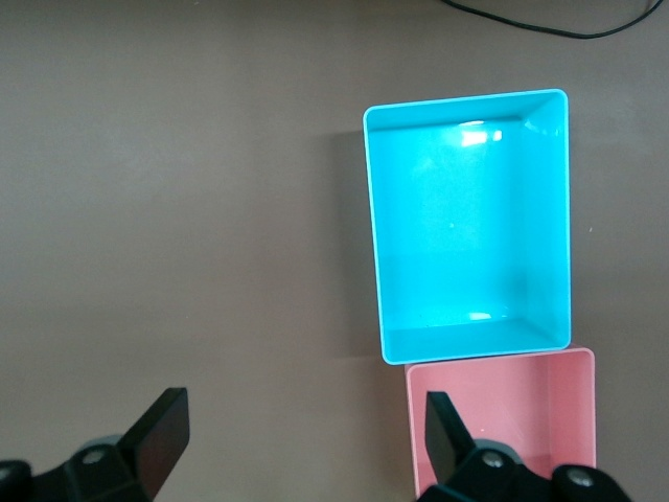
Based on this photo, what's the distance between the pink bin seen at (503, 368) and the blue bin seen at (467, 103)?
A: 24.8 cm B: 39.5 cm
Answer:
B
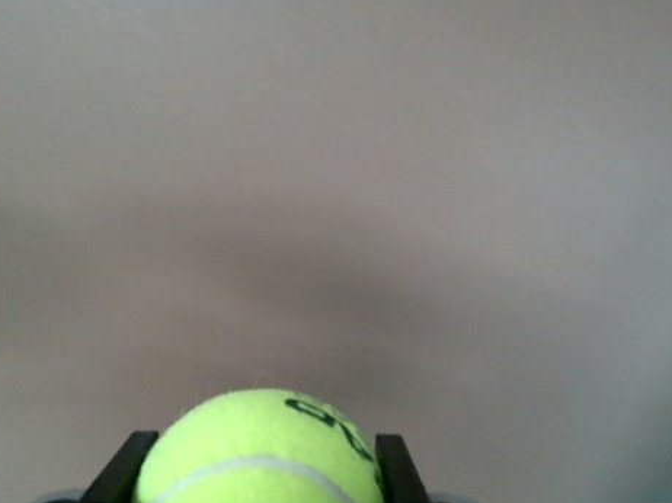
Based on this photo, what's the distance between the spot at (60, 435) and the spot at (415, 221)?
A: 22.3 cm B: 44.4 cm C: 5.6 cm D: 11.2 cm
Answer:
A
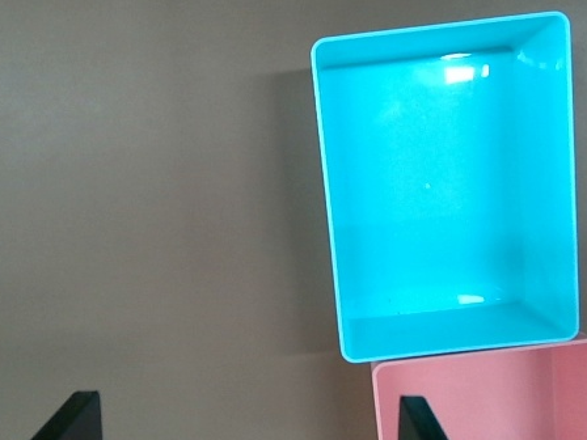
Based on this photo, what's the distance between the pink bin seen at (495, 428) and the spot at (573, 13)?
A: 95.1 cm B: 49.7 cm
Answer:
B
